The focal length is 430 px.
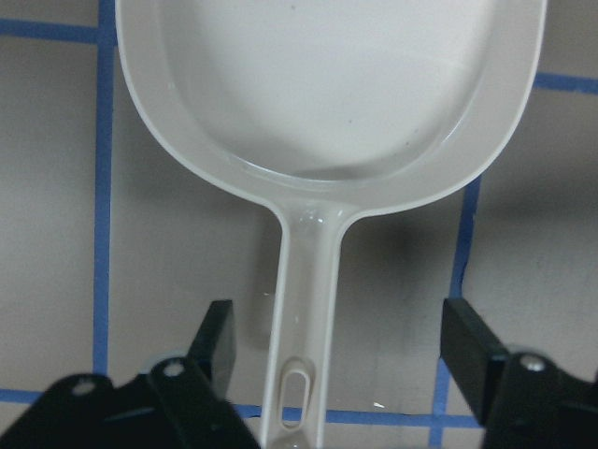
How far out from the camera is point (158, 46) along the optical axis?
231 mm

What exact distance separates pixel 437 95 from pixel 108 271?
0.233 meters

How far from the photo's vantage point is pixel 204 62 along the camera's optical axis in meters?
0.245

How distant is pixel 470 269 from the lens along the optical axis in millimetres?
293

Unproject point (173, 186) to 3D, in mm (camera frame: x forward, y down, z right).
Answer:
(281, -24, -84)

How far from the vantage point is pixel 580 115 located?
0.954 feet

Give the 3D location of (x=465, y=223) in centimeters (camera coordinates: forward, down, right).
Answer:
(29.0, 0.0, 10.9)

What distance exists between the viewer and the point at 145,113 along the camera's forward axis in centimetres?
21.3

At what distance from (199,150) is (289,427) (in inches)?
5.88

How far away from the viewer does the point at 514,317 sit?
0.970 ft

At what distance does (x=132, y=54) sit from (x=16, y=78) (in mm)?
111

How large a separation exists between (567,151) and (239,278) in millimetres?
237

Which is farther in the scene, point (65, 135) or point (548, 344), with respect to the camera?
point (548, 344)

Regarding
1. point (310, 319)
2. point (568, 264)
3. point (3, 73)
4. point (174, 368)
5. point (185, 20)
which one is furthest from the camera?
point (568, 264)

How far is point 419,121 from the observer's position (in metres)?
0.257

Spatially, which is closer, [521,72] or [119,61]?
[521,72]

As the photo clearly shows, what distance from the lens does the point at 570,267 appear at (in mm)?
296

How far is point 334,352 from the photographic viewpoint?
0.953ft

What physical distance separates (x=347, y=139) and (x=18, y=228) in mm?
218

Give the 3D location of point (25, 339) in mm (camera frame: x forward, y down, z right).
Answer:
(282, 76, -182)

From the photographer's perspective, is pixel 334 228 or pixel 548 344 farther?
pixel 548 344

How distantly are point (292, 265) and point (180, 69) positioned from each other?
126mm

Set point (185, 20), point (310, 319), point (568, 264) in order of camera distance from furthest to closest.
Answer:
point (568, 264) > point (185, 20) > point (310, 319)
